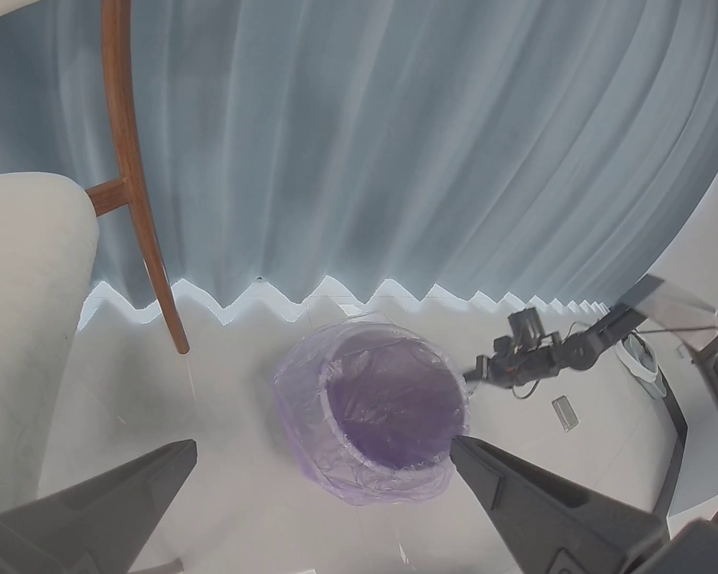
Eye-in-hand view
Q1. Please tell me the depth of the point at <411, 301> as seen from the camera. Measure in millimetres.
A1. Roughly 877 mm from the viewpoint.

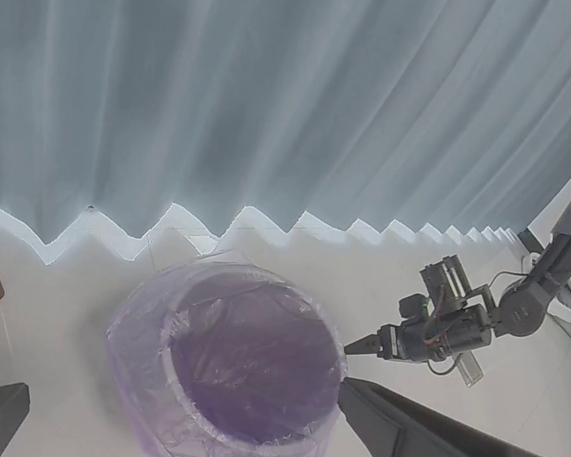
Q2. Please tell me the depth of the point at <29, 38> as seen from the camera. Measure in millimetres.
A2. Roughly 280 mm from the viewpoint.

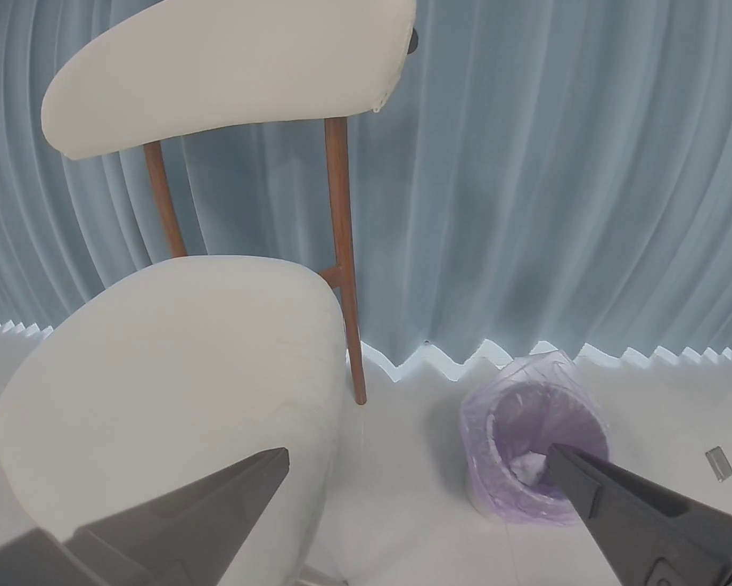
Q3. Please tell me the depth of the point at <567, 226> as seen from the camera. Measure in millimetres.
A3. Roughly 502 mm from the viewpoint.

